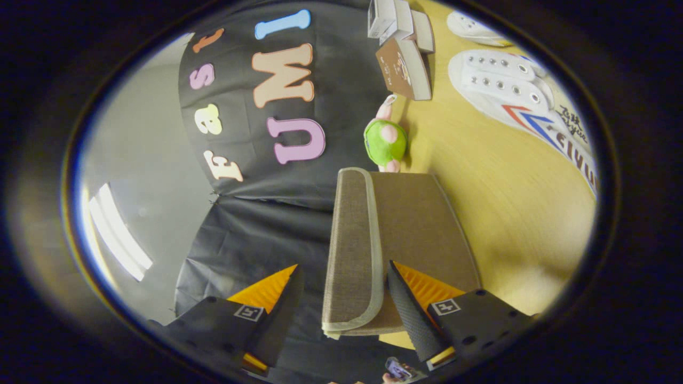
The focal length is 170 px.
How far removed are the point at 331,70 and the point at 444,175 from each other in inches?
29.03

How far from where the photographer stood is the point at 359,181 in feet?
0.81

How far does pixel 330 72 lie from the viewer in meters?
0.59

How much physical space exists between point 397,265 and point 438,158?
0.24m

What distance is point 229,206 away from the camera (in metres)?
1.19

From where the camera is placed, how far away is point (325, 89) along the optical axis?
666mm

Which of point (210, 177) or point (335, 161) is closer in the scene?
point (335, 161)

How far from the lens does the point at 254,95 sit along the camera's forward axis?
0.67 meters

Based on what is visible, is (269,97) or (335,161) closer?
(269,97)

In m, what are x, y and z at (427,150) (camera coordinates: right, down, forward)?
(0.170, -0.115, 0.321)

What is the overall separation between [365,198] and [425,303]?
0.534 ft

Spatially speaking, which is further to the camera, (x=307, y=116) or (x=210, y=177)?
(x=210, y=177)

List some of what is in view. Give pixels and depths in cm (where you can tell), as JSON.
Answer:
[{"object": "storage box", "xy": [415, 234], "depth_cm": 19.1}, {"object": "tabletop", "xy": [512, 213]}]

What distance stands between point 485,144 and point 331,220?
100.3 cm

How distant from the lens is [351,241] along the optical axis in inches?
6.86

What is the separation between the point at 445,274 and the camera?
150 mm

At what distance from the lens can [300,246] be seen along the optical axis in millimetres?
983

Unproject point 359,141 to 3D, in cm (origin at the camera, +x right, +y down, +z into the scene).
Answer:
(7.6, -34.5, 87.2)
